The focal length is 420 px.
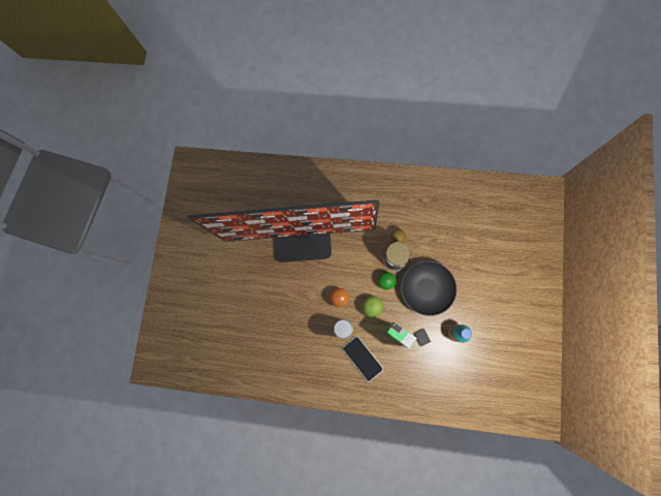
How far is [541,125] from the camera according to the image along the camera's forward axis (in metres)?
2.376

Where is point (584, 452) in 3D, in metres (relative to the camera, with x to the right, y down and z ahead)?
(0.769, 0.619, 1.270)

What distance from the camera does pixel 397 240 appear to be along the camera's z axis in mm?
1540

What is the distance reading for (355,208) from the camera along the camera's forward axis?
4.028 feet

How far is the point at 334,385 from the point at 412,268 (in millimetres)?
511

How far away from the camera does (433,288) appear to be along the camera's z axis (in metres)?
1.542

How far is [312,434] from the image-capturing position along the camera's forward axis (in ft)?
7.079

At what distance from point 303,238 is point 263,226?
0.861 feet

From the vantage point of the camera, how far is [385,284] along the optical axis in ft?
4.922

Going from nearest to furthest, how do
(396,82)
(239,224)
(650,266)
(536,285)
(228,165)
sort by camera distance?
1. (650,266)
2. (239,224)
3. (536,285)
4. (228,165)
5. (396,82)

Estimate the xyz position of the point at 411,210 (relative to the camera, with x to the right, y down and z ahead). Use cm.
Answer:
(31.1, -14.5, 160.8)

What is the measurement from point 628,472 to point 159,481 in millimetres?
2080

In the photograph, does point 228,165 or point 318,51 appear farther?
point 318,51

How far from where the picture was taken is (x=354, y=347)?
1519 millimetres

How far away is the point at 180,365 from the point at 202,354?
0.093 metres

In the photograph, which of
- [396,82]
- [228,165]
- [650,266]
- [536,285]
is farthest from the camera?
[396,82]

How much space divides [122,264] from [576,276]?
2.202 meters

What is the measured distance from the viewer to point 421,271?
1.548 m

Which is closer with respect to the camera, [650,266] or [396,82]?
[650,266]

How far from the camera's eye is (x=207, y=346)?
156.8cm

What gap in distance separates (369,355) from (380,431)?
0.839 m

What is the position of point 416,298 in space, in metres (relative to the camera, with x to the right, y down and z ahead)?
(0.317, 0.184, 1.539)
